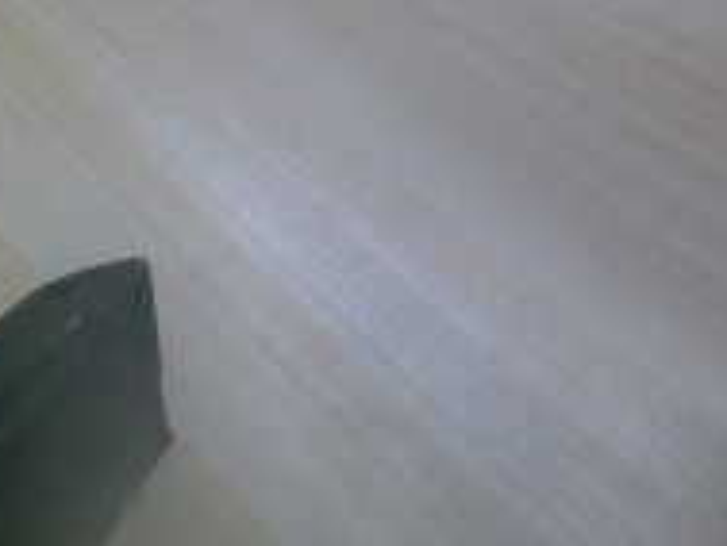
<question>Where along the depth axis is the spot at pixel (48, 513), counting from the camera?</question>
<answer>0.078 metres</answer>
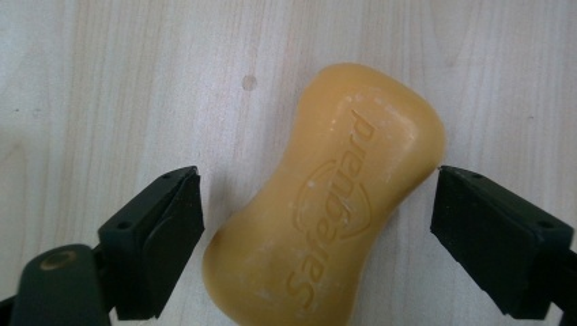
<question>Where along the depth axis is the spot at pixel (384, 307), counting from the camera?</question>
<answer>0.113 metres</answer>
